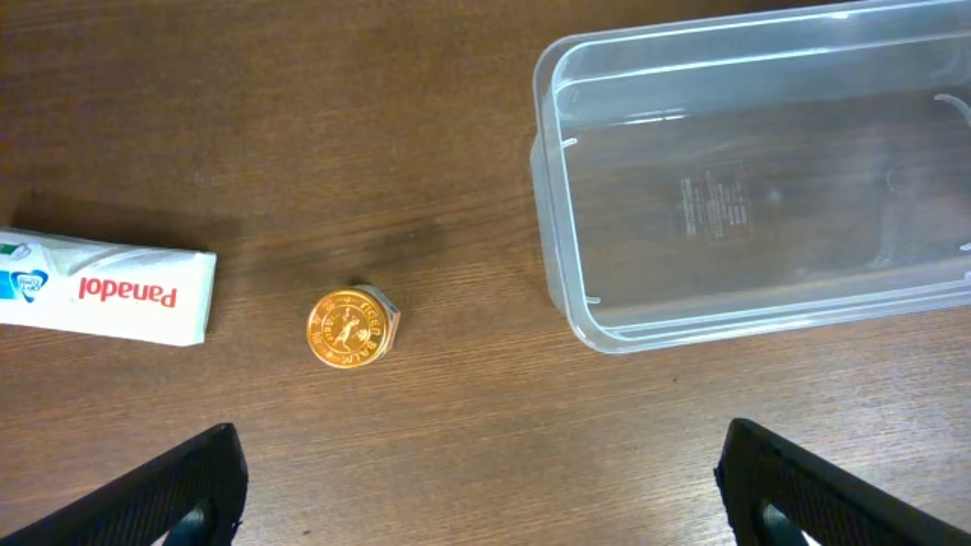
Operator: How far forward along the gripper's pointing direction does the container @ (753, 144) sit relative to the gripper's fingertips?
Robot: Approximately 242 millimeters.
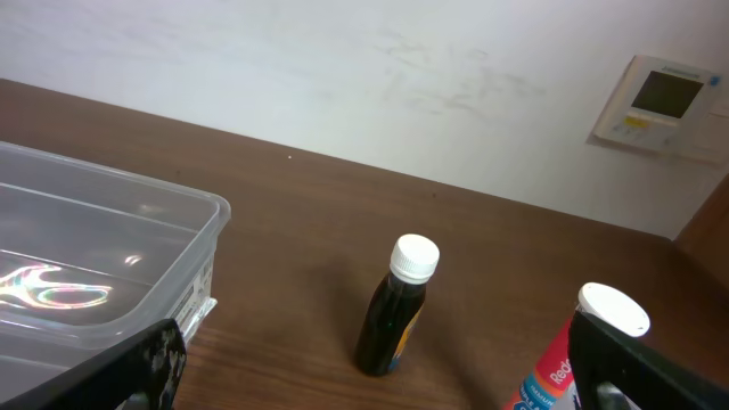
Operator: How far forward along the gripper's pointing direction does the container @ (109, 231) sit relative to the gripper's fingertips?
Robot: Approximately 183 millimeters.
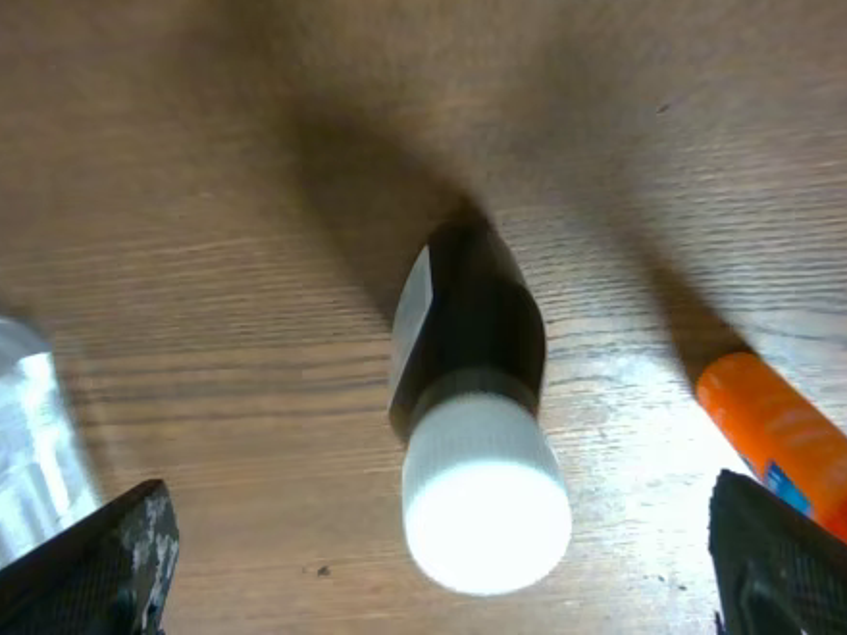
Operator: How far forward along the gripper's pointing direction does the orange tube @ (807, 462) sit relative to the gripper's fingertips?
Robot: Approximately 65 millimeters.
